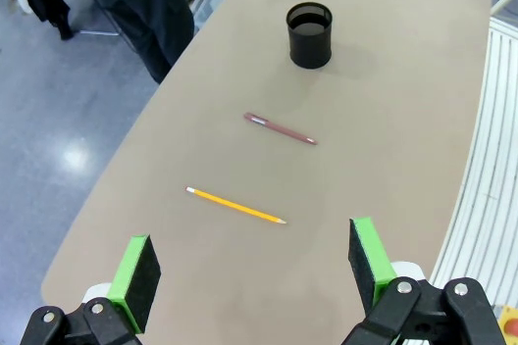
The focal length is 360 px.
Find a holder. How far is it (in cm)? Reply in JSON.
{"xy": [311, 35], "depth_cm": 58.5}
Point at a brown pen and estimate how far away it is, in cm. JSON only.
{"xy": [279, 129], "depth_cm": 62.8}
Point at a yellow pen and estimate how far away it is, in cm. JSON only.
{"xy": [234, 205], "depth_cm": 58.1}
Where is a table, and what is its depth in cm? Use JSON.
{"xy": [393, 139], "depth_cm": 58.4}
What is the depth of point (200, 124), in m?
0.662
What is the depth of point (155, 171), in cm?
63.8
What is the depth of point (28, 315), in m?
1.487
